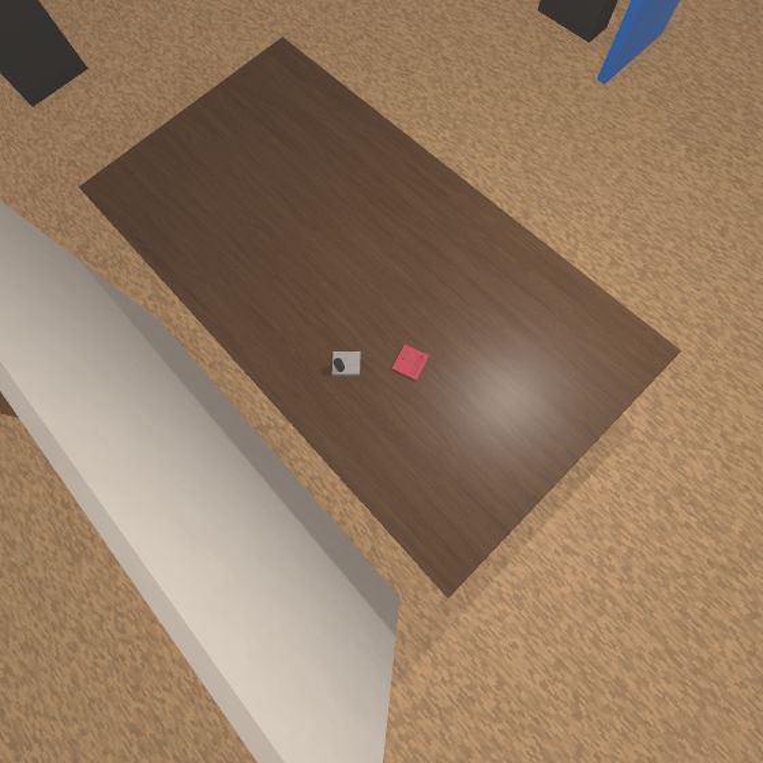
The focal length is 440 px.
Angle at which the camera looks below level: 74 deg
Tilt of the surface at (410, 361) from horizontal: 3 deg
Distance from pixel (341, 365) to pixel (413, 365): 18.5 cm
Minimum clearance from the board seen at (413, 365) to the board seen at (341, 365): 8.3 cm
